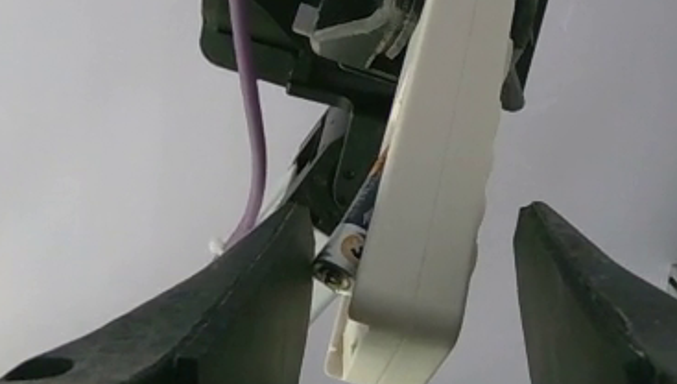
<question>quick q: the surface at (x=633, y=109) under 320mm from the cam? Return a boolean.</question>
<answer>false</answer>
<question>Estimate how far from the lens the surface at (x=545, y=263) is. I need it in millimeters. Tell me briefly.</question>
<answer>111mm, roughly.</answer>
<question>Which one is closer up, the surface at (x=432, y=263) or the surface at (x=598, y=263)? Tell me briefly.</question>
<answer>That's the surface at (x=598, y=263).</answer>
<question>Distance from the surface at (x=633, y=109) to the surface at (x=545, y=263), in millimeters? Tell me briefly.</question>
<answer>Looks like 688mm.</answer>
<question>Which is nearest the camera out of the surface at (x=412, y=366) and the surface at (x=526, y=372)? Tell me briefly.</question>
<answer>The closer one is the surface at (x=412, y=366).</answer>
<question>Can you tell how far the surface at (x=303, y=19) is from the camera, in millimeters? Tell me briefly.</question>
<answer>The depth is 323mm.</answer>
